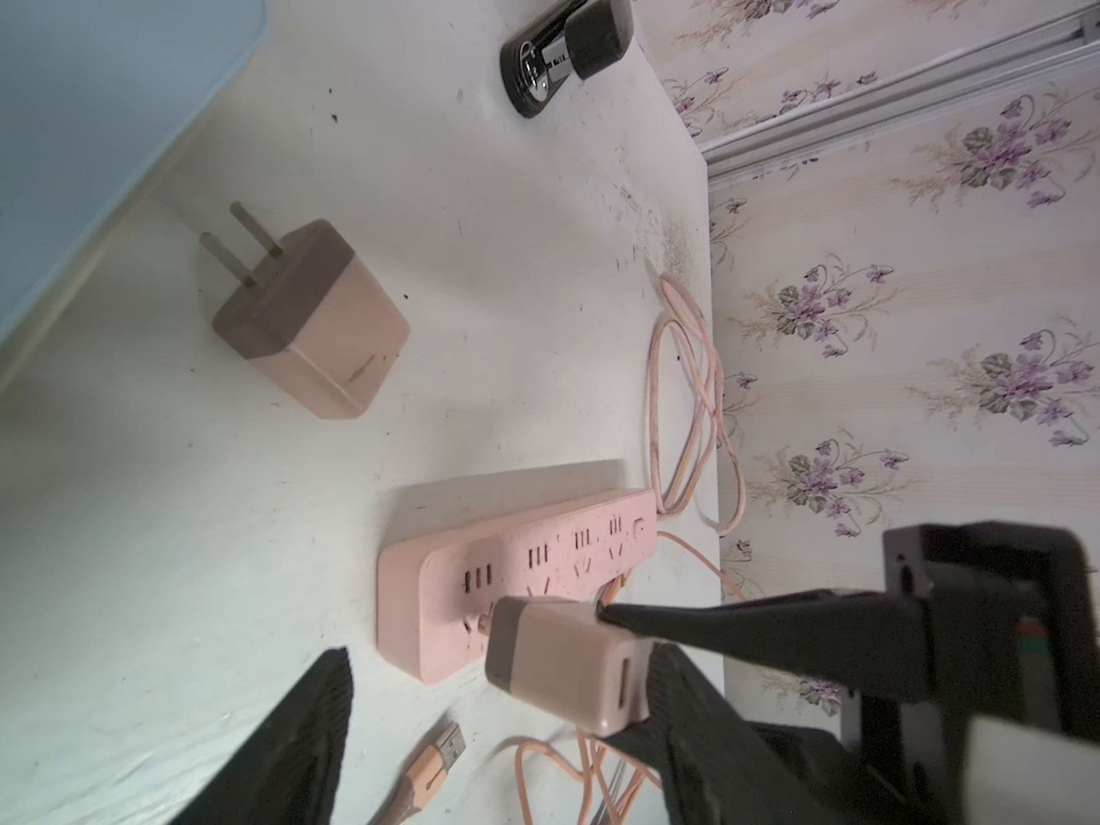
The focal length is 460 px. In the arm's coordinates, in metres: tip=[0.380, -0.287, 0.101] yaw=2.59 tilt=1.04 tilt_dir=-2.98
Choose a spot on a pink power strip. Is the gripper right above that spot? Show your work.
Pink power strip: pixel (559, 548)
Spot straight below the gripper: (285, 598)
Error right in the image ≈ 0.124 m
Error up in the image ≈ 0.002 m
Image right, in the arm's axes = (cos(yaw), sin(yaw)) = (cos(2.59), sin(2.59)) = (-0.852, 0.524)
Image up, in the arm's axes = (-sin(yaw), cos(yaw)) = (-0.524, -0.852)
Move = error right × image right + error up × image up = 0.124 × (-0.852, 0.524) + 0.002 × (-0.524, -0.852) = (-0.107, 0.063) m
New position = tip + move = (0.380, -0.287) + (-0.107, 0.063) = (0.273, -0.224) m
Length of the move = √((-0.107)² + 0.063²) = 0.124 m
Lined up (within 0.02 m)? 0.124 ≥ 0.02, so no
